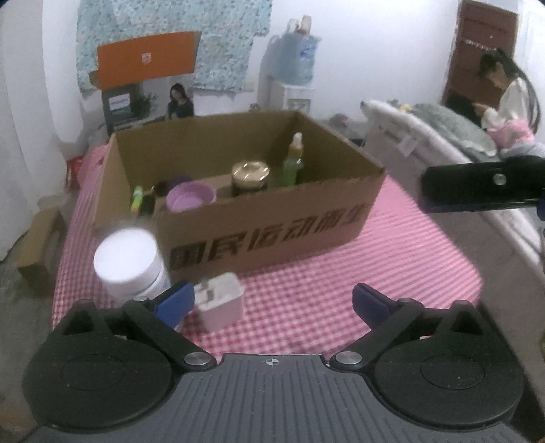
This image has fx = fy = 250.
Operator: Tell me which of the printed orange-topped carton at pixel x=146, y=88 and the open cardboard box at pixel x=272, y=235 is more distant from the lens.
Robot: the printed orange-topped carton
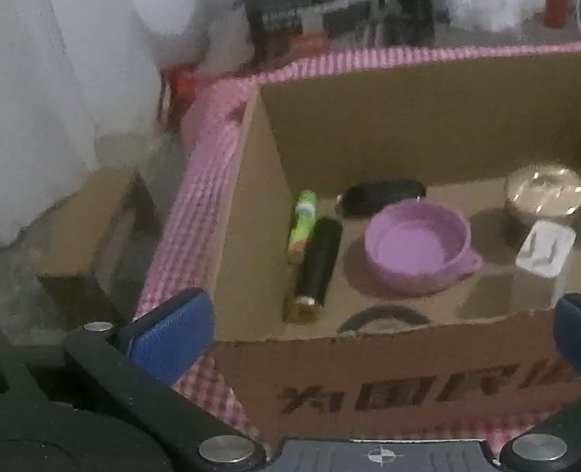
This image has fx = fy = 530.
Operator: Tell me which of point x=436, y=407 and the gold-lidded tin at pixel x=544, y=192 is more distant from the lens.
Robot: the gold-lidded tin at pixel x=544, y=192
